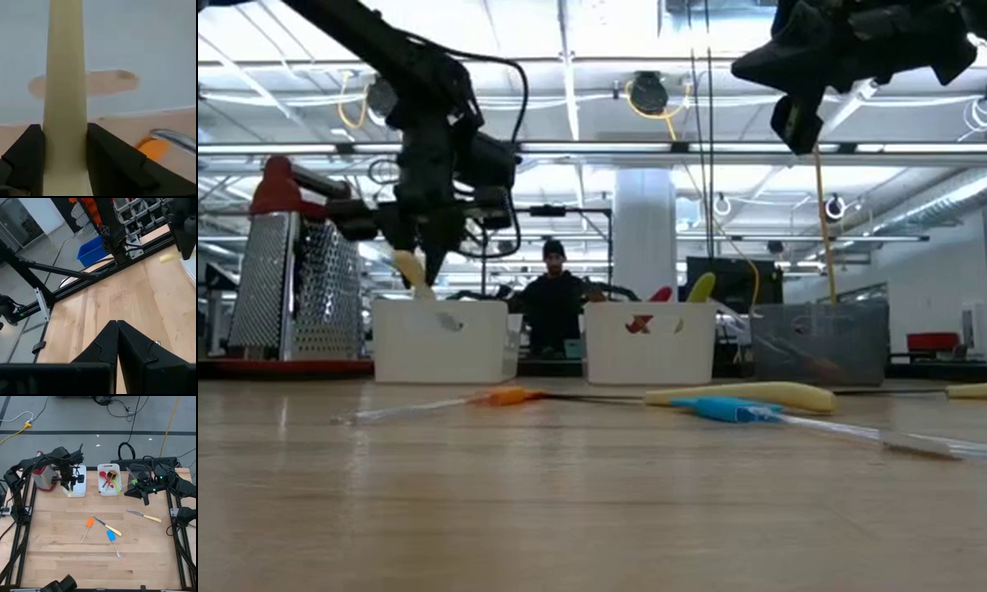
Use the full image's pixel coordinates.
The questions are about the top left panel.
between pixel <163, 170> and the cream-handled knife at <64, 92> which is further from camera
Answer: the cream-handled knife at <64, 92>
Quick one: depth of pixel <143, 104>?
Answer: 26.6 centimeters
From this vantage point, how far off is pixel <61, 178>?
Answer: 9.1 centimeters
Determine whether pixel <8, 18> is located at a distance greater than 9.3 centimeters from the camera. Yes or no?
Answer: yes
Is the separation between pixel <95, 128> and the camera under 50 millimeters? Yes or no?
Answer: no
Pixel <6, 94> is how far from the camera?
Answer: 21.7 centimeters
